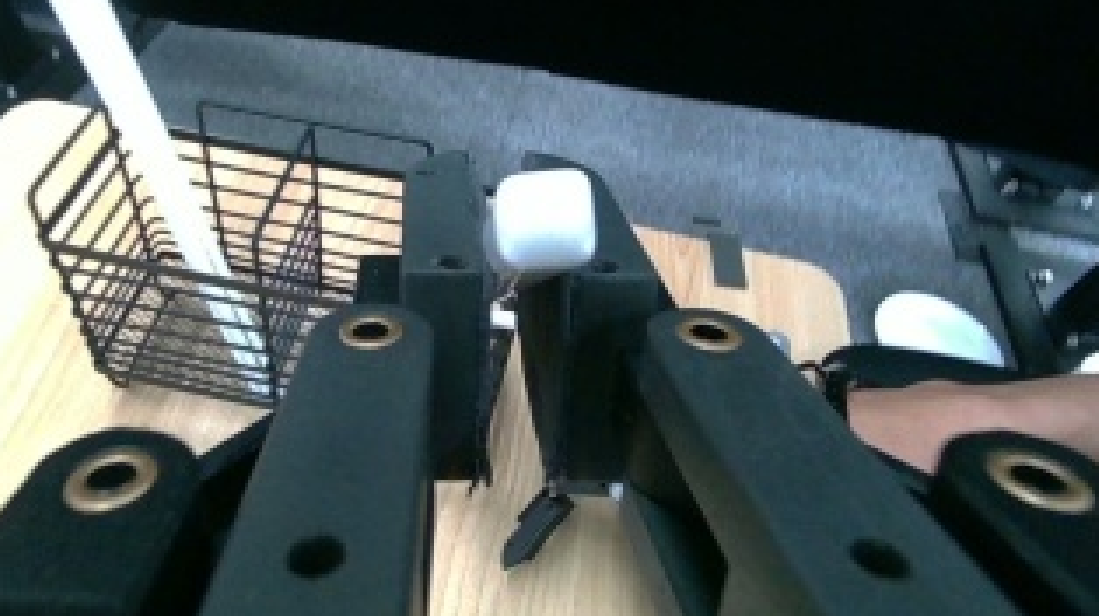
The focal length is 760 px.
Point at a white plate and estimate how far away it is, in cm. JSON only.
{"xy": [925, 323], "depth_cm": 125.3}
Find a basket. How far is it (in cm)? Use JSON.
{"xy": [187, 330], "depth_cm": 43.9}
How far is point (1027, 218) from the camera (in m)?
1.446
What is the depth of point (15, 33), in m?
1.493
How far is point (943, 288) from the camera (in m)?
1.353
